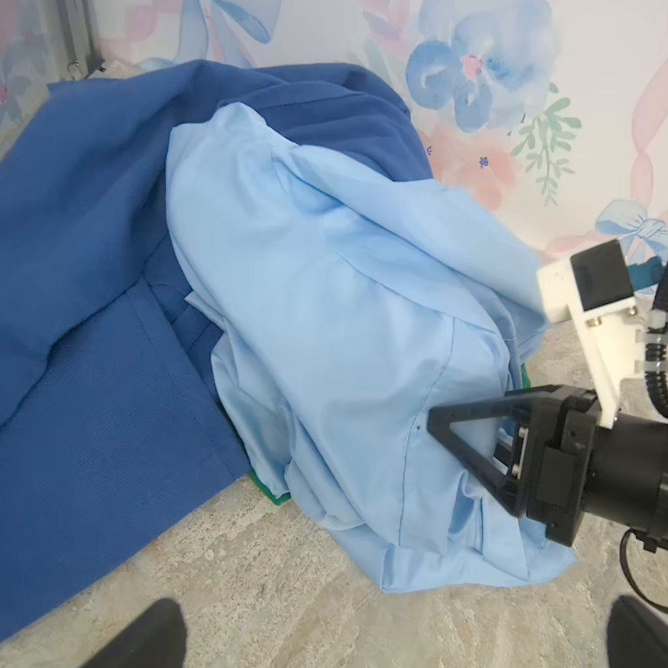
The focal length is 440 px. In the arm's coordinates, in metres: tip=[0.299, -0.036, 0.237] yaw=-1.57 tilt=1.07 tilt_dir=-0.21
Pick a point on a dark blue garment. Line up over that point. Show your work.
Dark blue garment: pixel (44, 439)
Where the gripper would land: (261, 650)
Error right in the image ≈ -0.148 m
Error up in the image ≈ 0.103 m
Image right, in the arm's axes = (cos(yaw), sin(yaw)) = (cos(-1.57), sin(-1.57)) = (0.001, -1.000)
Image up, in the arm's axes = (-sin(yaw), cos(yaw)) = (1.000, 0.001)
Move = error right · image right + error up · image up = -0.148 · (0.001, -1.000) + 0.103 · (1.000, 0.001) = (0.103, 0.148) m
Goal = tip + move = (0.299, -0.036) + (0.103, 0.148) = (0.402, 0.112) m
Length of the move = √(0.103² + 0.148²) = 0.180 m
Lined up before moving (within 0.02 m)? 0.180 ≥ 0.02, so no
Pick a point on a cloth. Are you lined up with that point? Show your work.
Cloth: pixel (365, 285)
Where the gripper would land: (261, 650)
Error right in the image ≈ 0.018 m
Error up in the image ≈ 0.174 m
Image right, in the arm's axes = (cos(yaw), sin(yaw)) = (cos(-1.57), sin(-1.57)) = (0.001, -1.000)
Image up, in the arm's axes = (-sin(yaw), cos(yaw)) = (1.000, 0.001)
Move = error right · image right + error up · image up = 0.018 · (0.001, -1.000) + 0.174 · (1.000, 0.001) = (0.174, -0.018) m
Goal = tip + move = (0.299, -0.036) + (0.174, -0.018) = (0.473, -0.054) m
Length of the move = √(0.174² + (-0.018)²) = 0.175 m
Lined up (within 0.02 m)? 0.175 ≥ 0.02, so no
